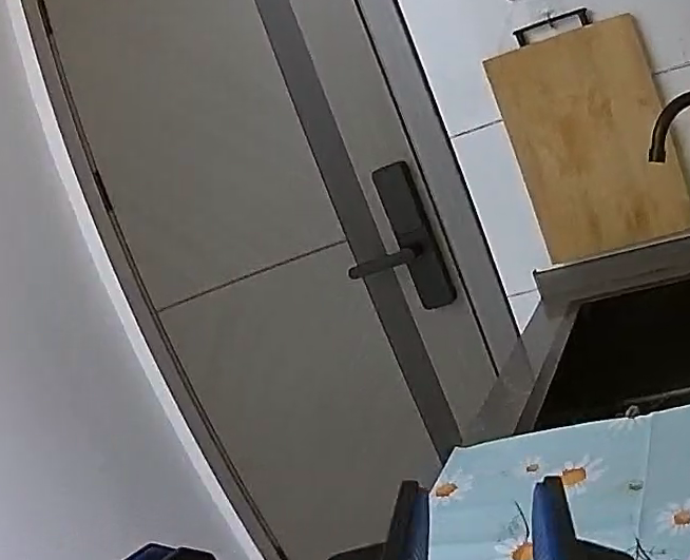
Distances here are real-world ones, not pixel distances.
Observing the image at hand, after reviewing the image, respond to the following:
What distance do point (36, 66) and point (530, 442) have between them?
4.994ft

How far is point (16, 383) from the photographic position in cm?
135.2

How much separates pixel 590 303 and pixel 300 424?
785 mm

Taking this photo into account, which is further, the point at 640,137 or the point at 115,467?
the point at 115,467

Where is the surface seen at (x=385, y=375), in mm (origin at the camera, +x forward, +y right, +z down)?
(1344, 83, 200)

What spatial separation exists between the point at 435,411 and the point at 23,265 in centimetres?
102.7

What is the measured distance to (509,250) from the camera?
3.652 feet

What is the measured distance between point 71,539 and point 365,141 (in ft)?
3.612

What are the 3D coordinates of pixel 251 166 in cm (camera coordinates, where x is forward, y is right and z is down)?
(132.6, -19.7, -23.5)

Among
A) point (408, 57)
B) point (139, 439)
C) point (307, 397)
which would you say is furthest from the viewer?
point (139, 439)

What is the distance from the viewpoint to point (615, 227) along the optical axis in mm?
986

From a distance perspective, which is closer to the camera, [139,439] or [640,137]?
[640,137]

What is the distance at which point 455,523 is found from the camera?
1.826 feet

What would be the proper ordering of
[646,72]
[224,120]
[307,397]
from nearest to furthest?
[646,72], [224,120], [307,397]

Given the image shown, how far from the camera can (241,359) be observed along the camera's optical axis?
151.3cm

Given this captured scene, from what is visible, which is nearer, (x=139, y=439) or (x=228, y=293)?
(x=228, y=293)

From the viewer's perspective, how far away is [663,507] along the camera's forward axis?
1.449 ft

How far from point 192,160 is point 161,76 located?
0.206m

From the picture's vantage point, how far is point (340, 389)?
4.632ft

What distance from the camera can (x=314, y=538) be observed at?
64.20 inches

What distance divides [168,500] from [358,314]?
757 mm

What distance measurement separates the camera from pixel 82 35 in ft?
4.666

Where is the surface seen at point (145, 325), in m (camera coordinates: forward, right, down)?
(1.607, -0.515, 0.106)
